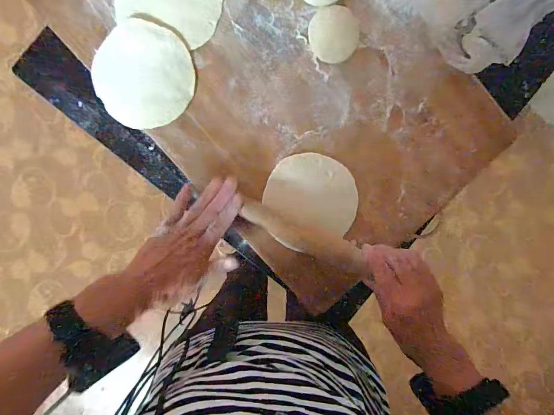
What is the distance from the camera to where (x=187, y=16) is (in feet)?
1.442

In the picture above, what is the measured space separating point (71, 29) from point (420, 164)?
1.633 feet

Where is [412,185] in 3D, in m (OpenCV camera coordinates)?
(0.193, -0.032, 0.441)

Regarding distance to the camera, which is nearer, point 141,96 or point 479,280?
point 479,280

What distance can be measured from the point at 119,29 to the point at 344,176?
35.6 centimetres

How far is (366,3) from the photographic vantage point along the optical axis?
1.415 feet

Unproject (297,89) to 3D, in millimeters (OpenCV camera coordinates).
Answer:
(29, -161, 438)

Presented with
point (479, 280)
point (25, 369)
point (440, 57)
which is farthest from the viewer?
point (440, 57)

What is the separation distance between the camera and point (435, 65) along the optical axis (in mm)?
425

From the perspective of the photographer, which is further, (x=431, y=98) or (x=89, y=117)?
(x=89, y=117)

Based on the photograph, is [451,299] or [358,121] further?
[358,121]

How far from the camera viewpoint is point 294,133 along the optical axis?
0.444m

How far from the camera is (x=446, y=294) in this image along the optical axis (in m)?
0.392

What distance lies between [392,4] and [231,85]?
0.810 ft

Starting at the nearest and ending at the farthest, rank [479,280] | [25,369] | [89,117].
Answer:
[25,369] < [479,280] < [89,117]

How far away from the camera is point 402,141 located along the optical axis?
0.438m

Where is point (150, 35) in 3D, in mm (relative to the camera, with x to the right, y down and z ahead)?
(-164, -226, 438)

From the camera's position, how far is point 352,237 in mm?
442

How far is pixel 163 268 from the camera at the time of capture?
15.17 inches

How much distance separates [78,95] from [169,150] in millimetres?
157

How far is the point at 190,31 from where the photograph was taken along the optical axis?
0.441 metres

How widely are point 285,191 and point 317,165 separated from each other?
0.057 meters

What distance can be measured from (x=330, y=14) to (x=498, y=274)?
1.305 ft
